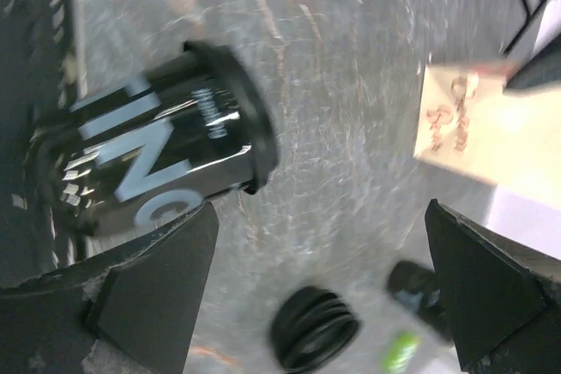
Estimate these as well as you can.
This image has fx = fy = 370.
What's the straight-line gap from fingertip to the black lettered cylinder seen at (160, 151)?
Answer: 0.076 m
